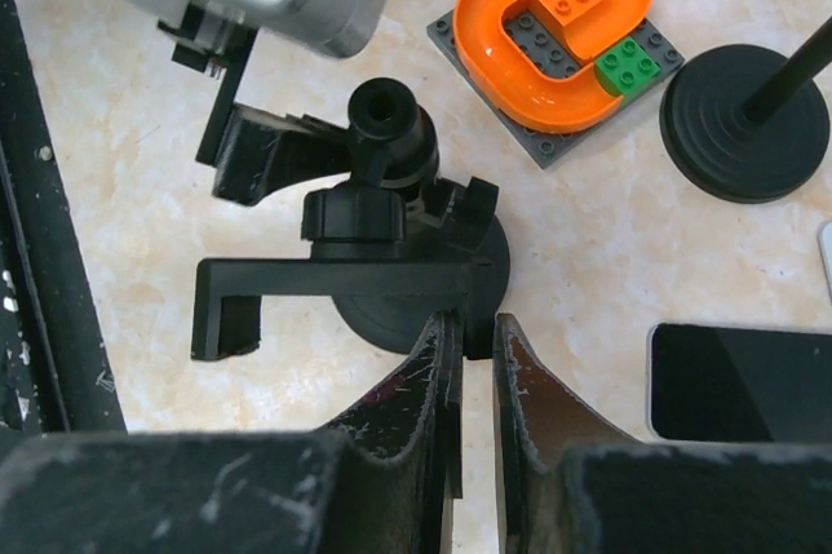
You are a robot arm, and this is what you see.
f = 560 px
[request] Using depth, how far is the orange toy track at (552,105) from the green brick at (628,66)?
[reply] Approximately 5.5 cm.
[request] Any idea how wide the green brick at (628,66) is?
[reply] Approximately 3.7 cm.
